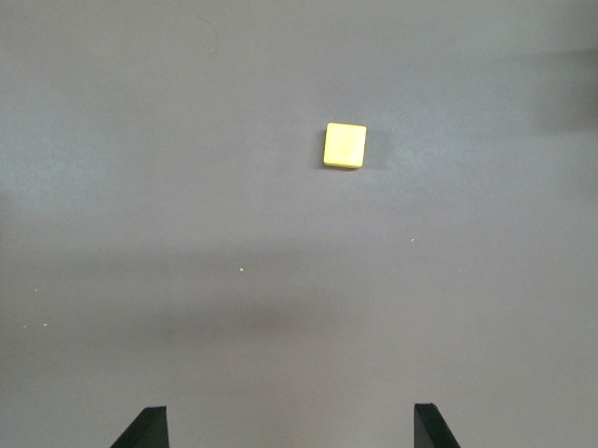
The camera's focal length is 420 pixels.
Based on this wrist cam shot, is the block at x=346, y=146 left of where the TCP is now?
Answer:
nope
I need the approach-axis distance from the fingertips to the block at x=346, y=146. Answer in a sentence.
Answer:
Looking down the gripper's axis, the fingertips are behind the block at x=346, y=146 by 38.6 cm.
